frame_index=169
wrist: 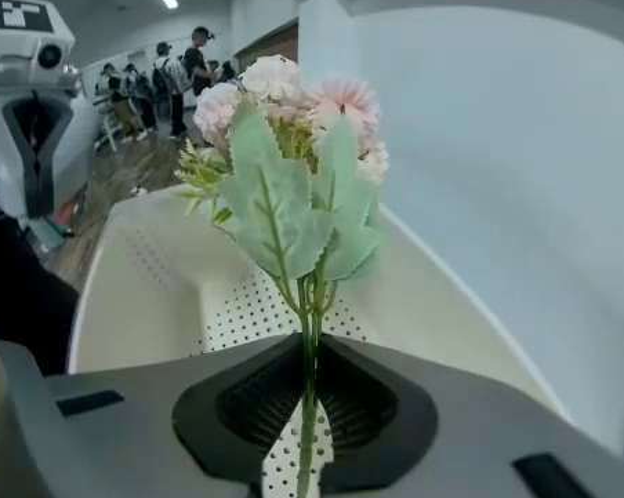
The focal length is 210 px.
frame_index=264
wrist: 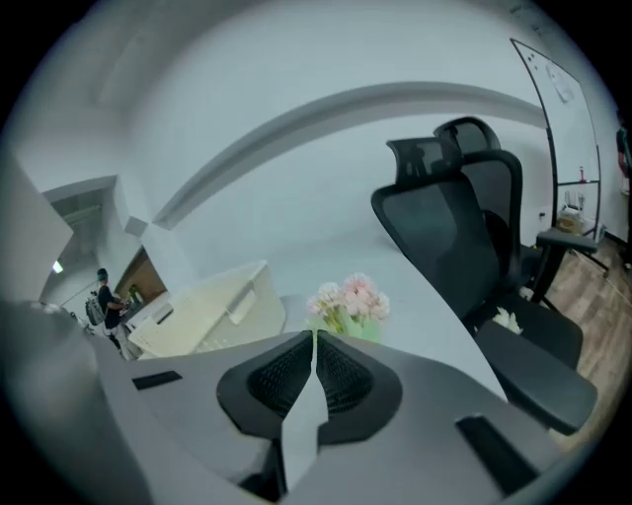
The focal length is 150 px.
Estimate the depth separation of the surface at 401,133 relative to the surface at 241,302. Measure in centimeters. Something like 46.5 cm.
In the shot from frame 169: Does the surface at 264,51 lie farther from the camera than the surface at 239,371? Yes.
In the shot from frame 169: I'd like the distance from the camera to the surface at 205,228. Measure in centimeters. Maybe 22.7 cm.
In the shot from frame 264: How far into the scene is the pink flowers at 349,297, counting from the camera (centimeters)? Its depth is about 24.2 cm.
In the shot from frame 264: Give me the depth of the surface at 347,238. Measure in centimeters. Roughly 76.0 cm from the viewpoint.
